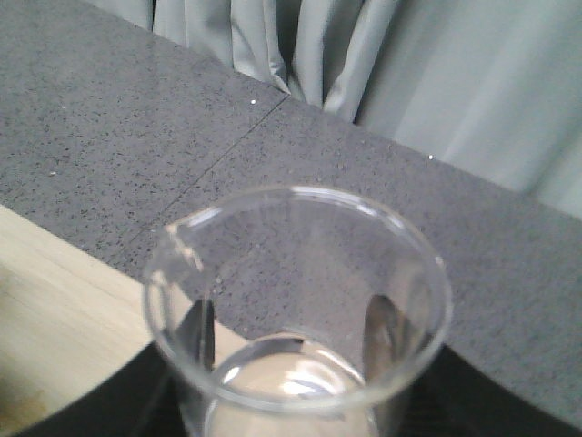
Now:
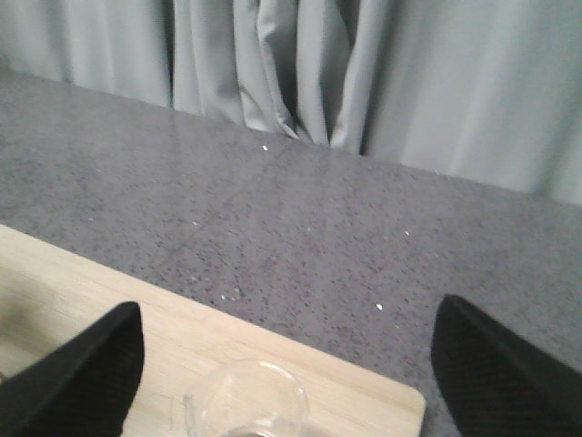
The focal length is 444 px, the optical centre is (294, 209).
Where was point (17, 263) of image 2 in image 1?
out of view
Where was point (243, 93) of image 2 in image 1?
[234, 29]
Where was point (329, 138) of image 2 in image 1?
[324, 100]
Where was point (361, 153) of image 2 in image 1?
[354, 122]
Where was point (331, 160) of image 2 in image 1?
[323, 127]
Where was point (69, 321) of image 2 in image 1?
[26, 312]
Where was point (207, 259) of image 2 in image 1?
hidden
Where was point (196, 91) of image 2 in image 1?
[182, 19]
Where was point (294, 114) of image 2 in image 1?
[288, 64]
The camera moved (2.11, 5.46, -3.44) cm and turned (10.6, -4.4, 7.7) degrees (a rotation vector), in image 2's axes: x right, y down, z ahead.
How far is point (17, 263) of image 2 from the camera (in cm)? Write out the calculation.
Match in image 1: out of view, so can't triangulate
Depth ≈ 32.9 cm
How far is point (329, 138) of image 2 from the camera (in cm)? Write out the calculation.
Match in image 1: (324, 100)
Lens distortion: small
Without the rotation = (324, 100) rotated by (-10.6, 4.4, -7.7) degrees = (348, 178)
Shift in y = 178 - 138 = 40 px
Pixels from centre = 178 - 209 = -31 px
Depth = (focal length · move down - pixels from centre · move ahead) / shift = (444 · 5.46 - (-31) · (-3.44)) / 40 = (2424.24 - 106.64) / 40 = 2317.6 / 40 = 57.9 cm
